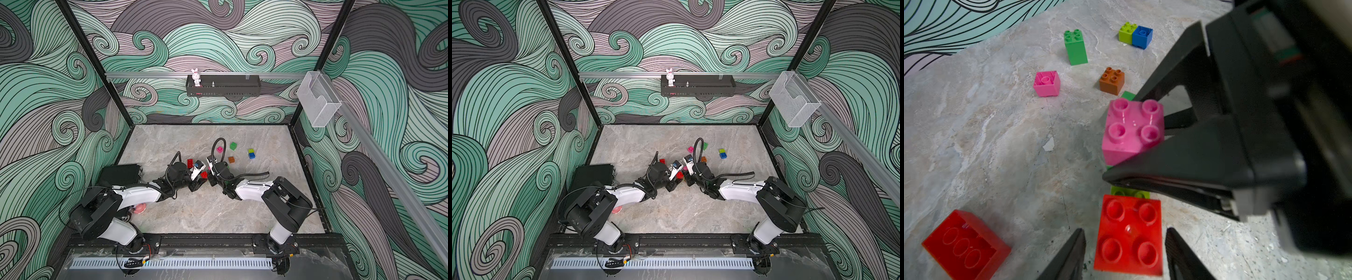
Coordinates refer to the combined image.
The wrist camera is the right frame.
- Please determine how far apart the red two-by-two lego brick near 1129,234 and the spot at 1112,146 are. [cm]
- ~4.1 cm
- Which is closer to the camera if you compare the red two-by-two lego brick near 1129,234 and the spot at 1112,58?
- the red two-by-two lego brick near 1129,234
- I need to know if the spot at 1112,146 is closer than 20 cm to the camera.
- yes
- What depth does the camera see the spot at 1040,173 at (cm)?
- ~19.4 cm
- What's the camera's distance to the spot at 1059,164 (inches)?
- ~7.9 in
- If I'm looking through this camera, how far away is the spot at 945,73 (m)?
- ~0.287 m
